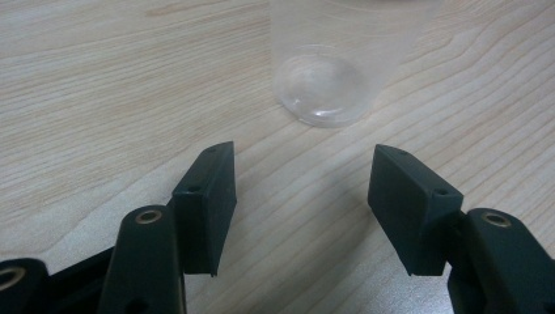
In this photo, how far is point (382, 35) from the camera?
0.163 metres

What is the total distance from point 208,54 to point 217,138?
52 millimetres

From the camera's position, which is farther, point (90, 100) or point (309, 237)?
point (90, 100)

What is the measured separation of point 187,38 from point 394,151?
0.121m

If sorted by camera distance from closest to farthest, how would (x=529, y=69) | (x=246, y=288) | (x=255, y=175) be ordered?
(x=246, y=288), (x=255, y=175), (x=529, y=69)

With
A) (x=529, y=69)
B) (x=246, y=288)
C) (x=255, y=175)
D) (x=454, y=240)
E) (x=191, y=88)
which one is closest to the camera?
(x=454, y=240)

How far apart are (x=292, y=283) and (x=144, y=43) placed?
5.34 inches

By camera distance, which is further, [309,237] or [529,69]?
[529,69]

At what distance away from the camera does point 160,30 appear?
15.2 cm

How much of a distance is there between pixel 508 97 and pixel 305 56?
0.351 ft

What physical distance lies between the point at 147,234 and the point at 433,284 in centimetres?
9.5

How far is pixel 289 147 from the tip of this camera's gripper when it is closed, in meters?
0.015

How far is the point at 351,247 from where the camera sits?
0.336ft

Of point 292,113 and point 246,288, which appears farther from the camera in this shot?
point 292,113

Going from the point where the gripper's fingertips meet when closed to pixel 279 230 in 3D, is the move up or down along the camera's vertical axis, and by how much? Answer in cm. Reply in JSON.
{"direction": "down", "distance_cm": 1.9}

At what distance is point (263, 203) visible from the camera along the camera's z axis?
108mm

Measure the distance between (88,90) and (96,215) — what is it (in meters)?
0.062

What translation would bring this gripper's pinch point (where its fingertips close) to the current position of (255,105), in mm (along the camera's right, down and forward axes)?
(-20, -31, 18)

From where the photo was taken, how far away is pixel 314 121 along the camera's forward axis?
12.8 cm

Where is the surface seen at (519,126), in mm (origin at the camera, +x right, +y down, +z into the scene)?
(117, -15, 137)

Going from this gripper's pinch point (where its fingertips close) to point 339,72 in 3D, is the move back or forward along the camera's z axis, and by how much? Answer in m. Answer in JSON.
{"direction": "forward", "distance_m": 0.032}

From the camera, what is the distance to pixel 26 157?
111 mm

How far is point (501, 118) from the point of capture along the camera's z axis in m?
0.138

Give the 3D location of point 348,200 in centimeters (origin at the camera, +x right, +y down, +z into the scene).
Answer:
(2.8, 1.7, 11.1)

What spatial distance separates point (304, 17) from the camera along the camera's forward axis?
16.7 centimetres

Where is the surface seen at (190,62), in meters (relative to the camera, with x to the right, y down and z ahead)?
(-0.044, -0.048, 0.142)

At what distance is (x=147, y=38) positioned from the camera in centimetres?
14.9
